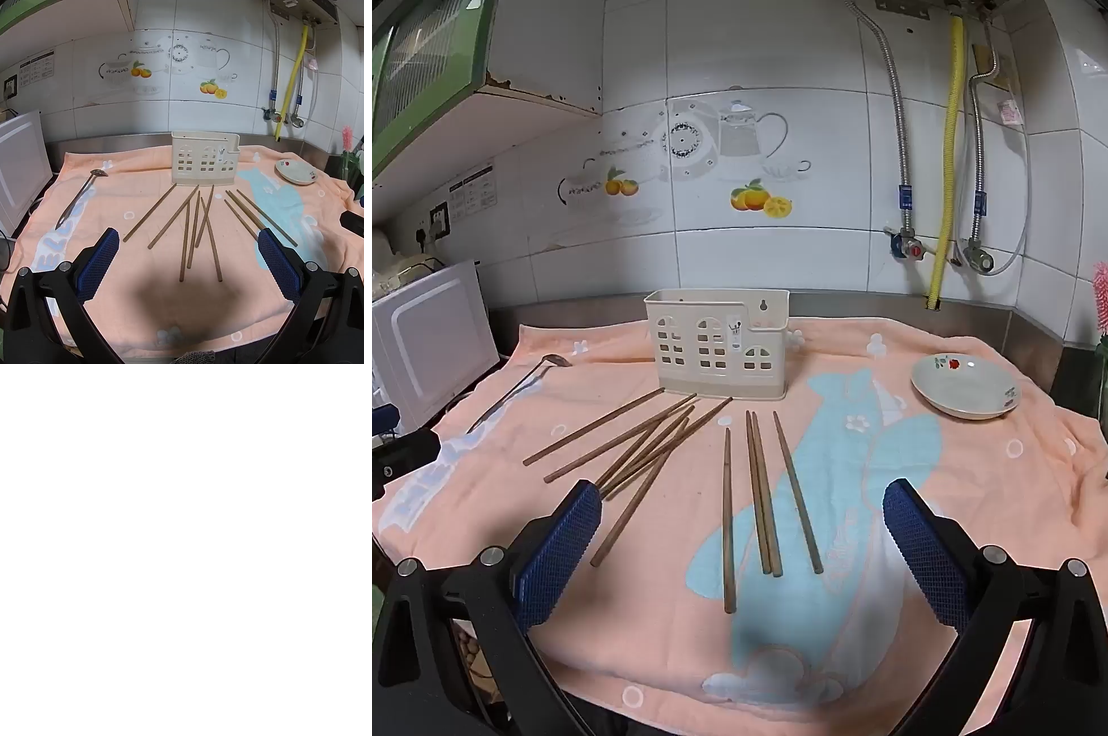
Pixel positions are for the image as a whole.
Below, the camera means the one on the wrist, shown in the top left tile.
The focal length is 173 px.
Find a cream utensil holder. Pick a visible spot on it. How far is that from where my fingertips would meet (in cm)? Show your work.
Where the fingertips would meet: at (188, 225), depth ≈ 13.1 cm
Cream utensil holder: at (205, 160), depth ≈ 46.0 cm
Forward = object depth − fingertip depth = 46.0 − 13.1 = 32.9 cm
Right of the fingertips ≈ 4.6 cm
Down from the fingertips ≈ -9.0 cm
Straight-line distance = √(forward² + right² + down²) = √(32.9² + 4.6² + (-9.0)²) = 34.4 cm
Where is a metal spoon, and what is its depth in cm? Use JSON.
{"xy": [73, 202], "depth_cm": 36.3}
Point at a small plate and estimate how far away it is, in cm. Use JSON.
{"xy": [296, 171], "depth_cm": 60.7}
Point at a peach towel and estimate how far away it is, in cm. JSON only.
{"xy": [136, 302], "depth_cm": 20.2}
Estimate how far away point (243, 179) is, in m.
0.55
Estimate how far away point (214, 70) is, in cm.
48.7
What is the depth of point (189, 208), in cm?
40.4
